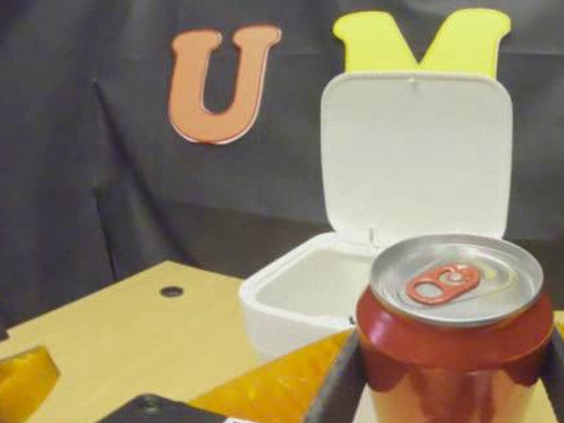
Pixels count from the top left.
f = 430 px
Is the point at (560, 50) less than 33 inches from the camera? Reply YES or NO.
YES.
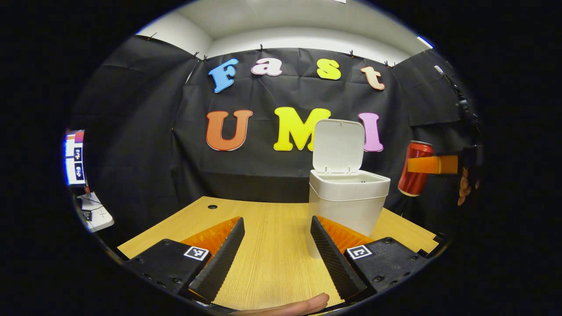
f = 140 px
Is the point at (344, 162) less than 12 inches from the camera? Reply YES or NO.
NO.
